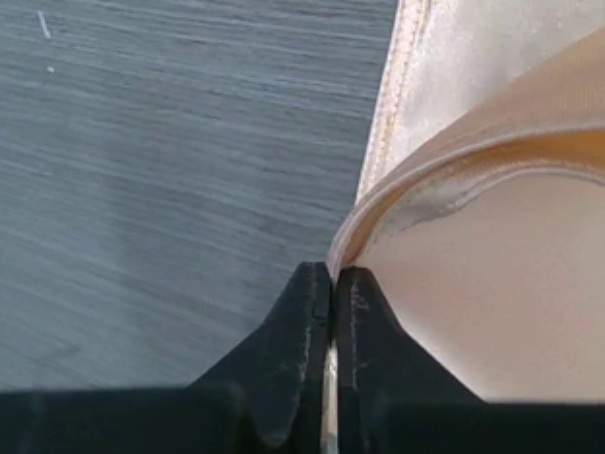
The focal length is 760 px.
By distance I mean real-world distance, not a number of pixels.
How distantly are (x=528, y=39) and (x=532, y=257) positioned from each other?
6.3 centimetres

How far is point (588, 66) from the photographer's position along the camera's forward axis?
0.186 meters

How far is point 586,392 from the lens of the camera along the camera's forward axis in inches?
8.90

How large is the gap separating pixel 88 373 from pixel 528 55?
26.4cm

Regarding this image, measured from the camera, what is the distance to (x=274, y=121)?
255 mm

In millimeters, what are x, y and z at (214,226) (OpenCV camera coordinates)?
(-33, -1, 289)

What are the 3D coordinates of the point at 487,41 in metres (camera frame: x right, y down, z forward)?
(0.051, -0.051, 0.203)

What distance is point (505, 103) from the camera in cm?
19.9

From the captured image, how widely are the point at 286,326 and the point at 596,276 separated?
0.439ft

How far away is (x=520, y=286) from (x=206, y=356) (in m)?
0.145

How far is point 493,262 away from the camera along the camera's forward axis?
226mm

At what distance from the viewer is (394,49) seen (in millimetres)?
221

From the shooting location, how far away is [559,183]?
0.676 feet

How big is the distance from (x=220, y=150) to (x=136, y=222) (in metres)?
0.060

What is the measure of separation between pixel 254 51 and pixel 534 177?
0.100 meters

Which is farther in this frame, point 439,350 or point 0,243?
point 0,243

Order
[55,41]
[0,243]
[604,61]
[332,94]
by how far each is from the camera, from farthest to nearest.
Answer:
[0,243] > [55,41] > [332,94] > [604,61]

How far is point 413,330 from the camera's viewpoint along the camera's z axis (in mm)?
253

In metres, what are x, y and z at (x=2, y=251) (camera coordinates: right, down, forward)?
(-0.143, 0.011, 0.374)

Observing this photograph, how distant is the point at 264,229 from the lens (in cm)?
27.5

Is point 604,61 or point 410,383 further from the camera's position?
point 604,61

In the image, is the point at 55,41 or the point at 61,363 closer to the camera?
the point at 55,41

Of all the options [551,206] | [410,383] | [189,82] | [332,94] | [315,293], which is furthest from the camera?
[189,82]
